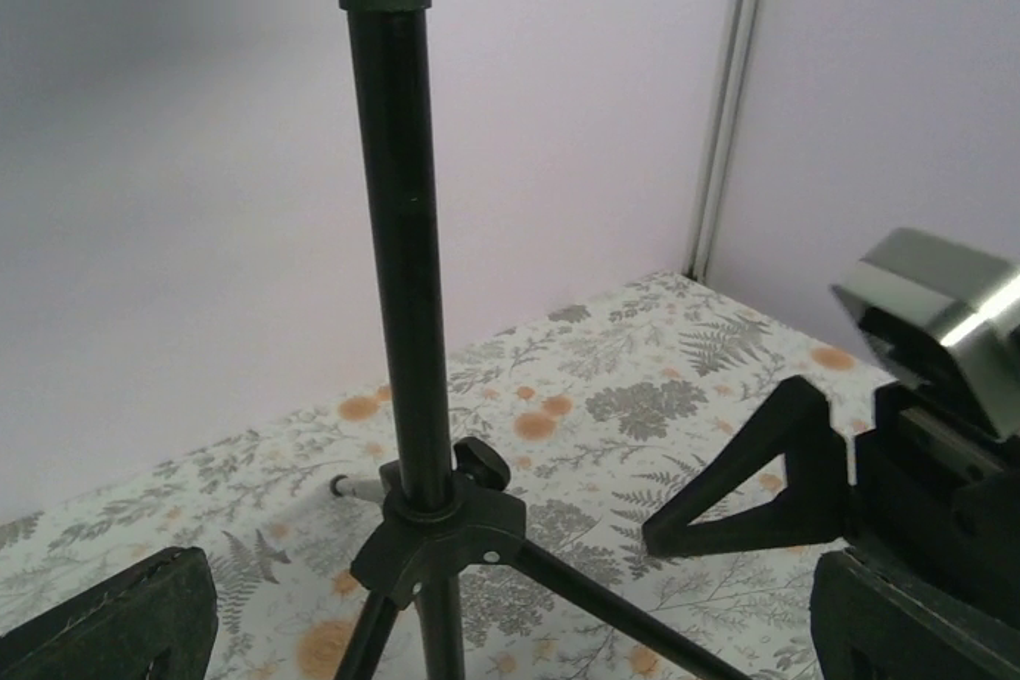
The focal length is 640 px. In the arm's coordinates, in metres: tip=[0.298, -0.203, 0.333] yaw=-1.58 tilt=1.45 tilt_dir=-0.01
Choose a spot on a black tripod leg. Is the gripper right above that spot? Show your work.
Black tripod leg: at (537, 564)
Going straight down, the gripper lands: below the image
Gap right in the image ~ 0.009 m
Gap up in the image ~ 0.110 m
Image right, in the arm's axes = (cos(yaw), sin(yaw)) = (cos(-1.58), sin(-1.58)) = (-0.009, -1.000)
Image up, in the arm's axes = (-sin(yaw), cos(yaw)) = (1.000, -0.009)
Move = gap right * image right + gap up * image up = 0.009 * (-0.009, -1.000) + 0.110 * (1.000, -0.009) = (0.110, -0.010) m
Goal = tip + move = (0.298, -0.203) + (0.110, -0.010) = (0.408, -0.213) m
Distance to move = sqrt(0.110**2 + (-0.010)**2) = 0.110 m
Lined up (within 0.02 m)? 0.110 >= 0.02, so no
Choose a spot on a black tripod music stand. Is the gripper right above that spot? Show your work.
Black tripod music stand: at (454, 522)
Going straight down, the gripper lands: below the image
Gap right in the image ~ -0.022 m
Gap up in the image ~ 0.104 m
Image right, in the arm's axes = (cos(yaw), sin(yaw)) = (cos(-1.58), sin(-1.58)) = (-0.009, -1.000)
Image up, in the arm's axes = (-sin(yaw), cos(yaw)) = (1.000, -0.009)
Move = gap right * image right + gap up * image up = -0.022 * (-0.009, -1.000) + 0.104 * (1.000, -0.009) = (0.104, 0.021) m
Goal = tip + move = (0.298, -0.203) + (0.104, 0.021) = (0.402, -0.182) m
Distance to move = sqrt(0.104**2 + 0.021**2) = 0.106 m
Lined up (within 0.02 m)? 0.106 >= 0.02, so no
